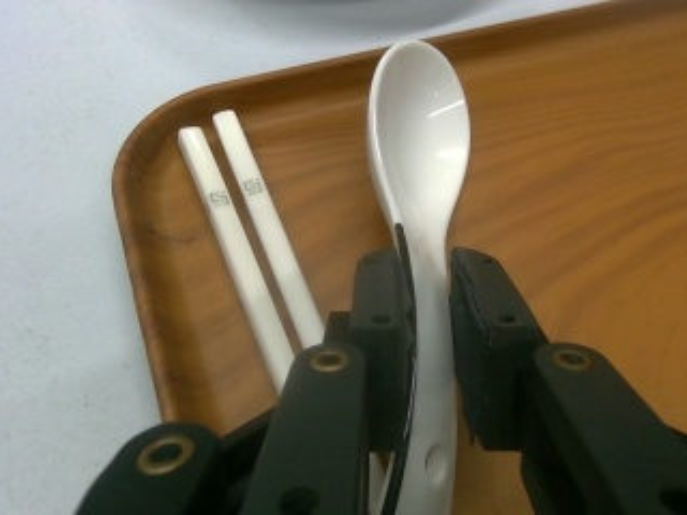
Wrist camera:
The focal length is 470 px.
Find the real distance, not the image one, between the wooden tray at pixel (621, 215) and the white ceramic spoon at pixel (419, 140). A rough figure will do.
7 cm.
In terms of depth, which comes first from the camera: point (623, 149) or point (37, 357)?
Point (37, 357).
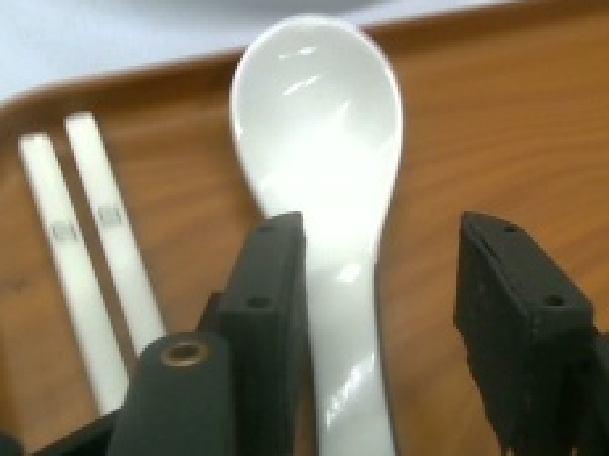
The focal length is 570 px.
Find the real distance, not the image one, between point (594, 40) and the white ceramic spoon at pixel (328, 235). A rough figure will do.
15 cm.
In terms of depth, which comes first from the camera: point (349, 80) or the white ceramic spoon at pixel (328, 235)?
The white ceramic spoon at pixel (328, 235).
